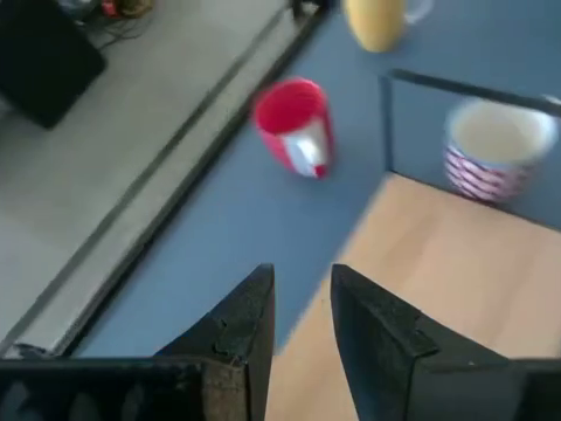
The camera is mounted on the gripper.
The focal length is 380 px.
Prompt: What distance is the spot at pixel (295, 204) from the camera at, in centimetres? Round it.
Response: roughly 49 cm

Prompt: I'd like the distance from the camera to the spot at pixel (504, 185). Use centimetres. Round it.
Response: roughly 35 cm

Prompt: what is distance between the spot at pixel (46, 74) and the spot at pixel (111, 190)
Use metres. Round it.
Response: roughly 0.93 m

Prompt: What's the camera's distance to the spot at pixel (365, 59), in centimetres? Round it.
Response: roughly 58 cm

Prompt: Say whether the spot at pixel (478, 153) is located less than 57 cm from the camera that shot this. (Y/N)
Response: Y

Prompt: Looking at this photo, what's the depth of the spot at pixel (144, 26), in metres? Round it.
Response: roughly 2.62 m

